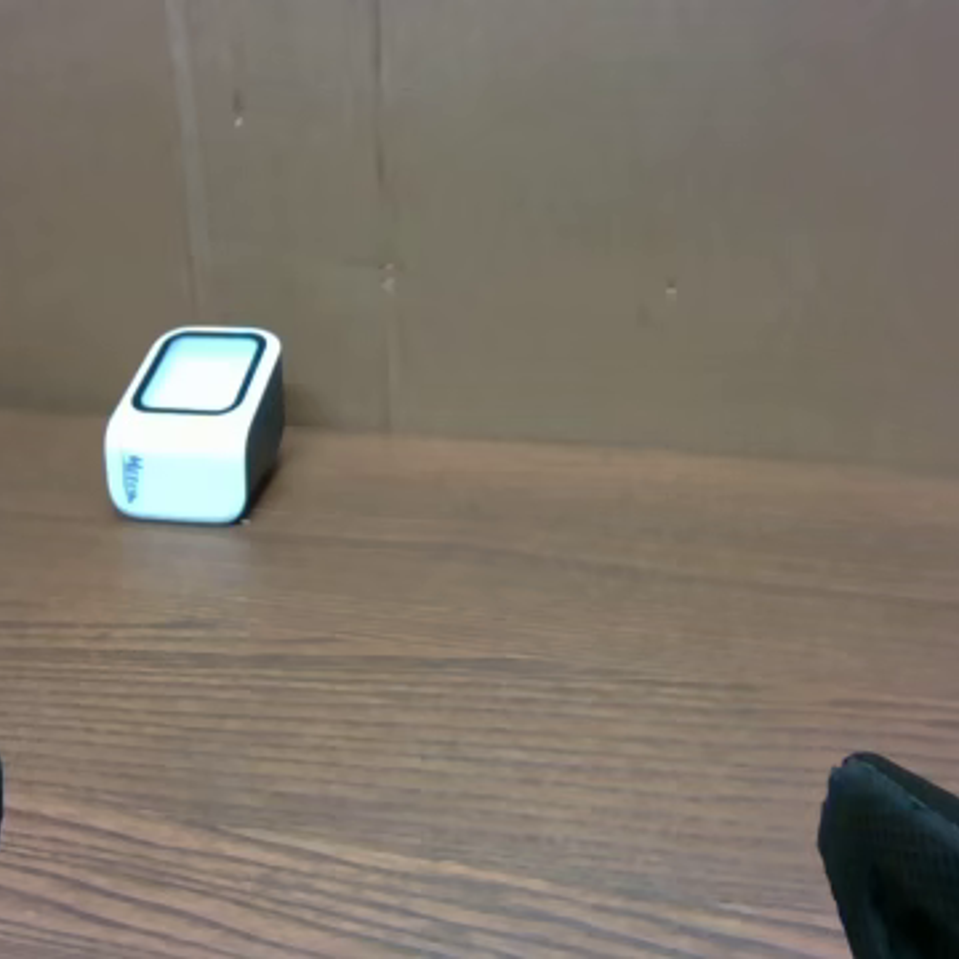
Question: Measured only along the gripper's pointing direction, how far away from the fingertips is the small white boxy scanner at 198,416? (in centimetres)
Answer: 41.4

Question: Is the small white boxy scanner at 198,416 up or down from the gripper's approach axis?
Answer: down

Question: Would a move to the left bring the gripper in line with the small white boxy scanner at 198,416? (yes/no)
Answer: Yes

